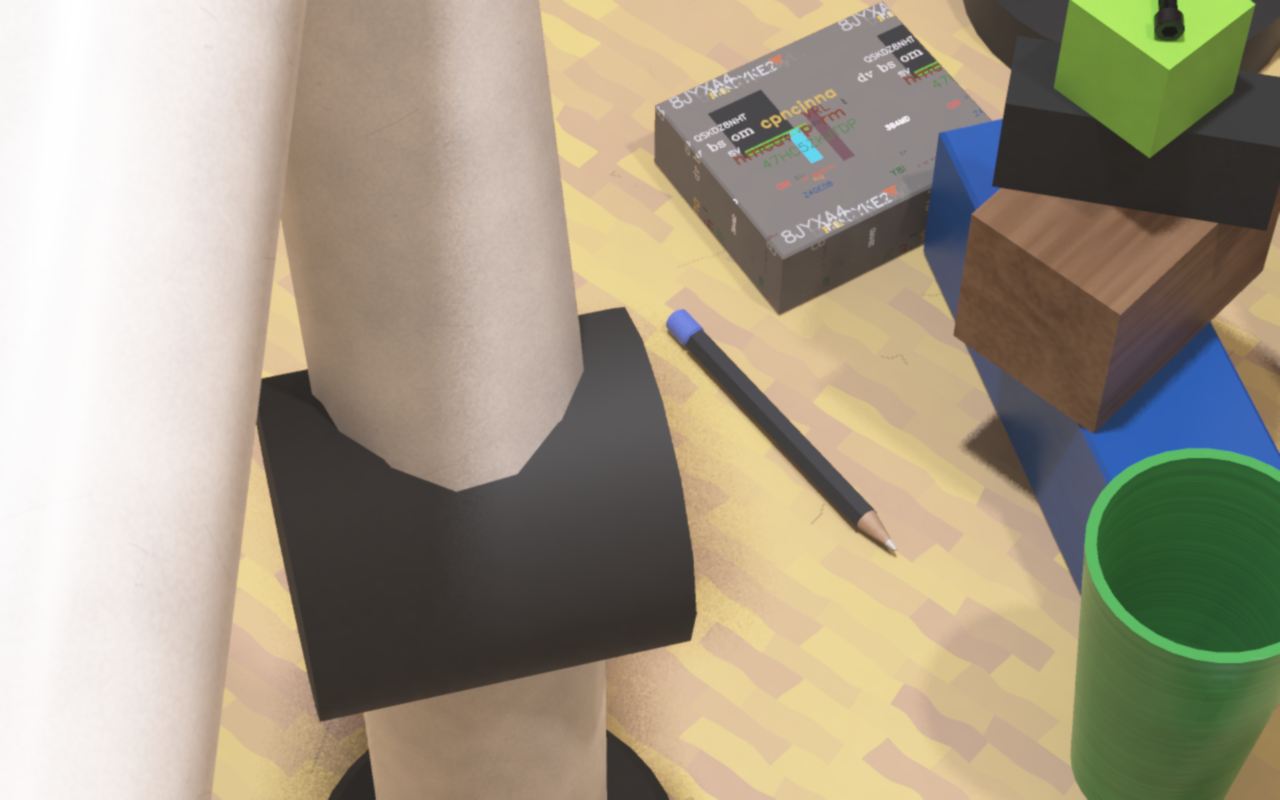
how far is it the box @ x=815, y=153 to the cup @ x=1191, y=591
In inches, please. No need to be exact. Don't use digits. Answer: Eight inches
Let me know the depth of the block @ x=1114, y=172. In inches, please. No need to be exact. Don't use digits. Answer: Thirty-one inches
Distance from camera: which is greater, the cup @ x=1191, y=591 or the box @ x=815, y=153? Answer: The box
The block @ x=1114, y=172 is how far from pixel x=705, y=356 in inches? No need to be exact. Don't use digits. Answer: Seven inches
Which is at a greater distance from the camera, pixel x=895, y=128 or pixel x=1241, y=509? Answer: Pixel x=895, y=128
What is the depth value of pixel x=705, y=356 in inches? No need to be exact. Don't use digits. Answer: Thirty-five inches
Estimate the camera's range to pixel x=674, y=320. In inches, please. No need to be exact. Don't use digits. Answer: Thirty-six inches
Determine whether pixel x=445, y=341 is located at a distance greater than 14 inches from the camera. Answer: Yes
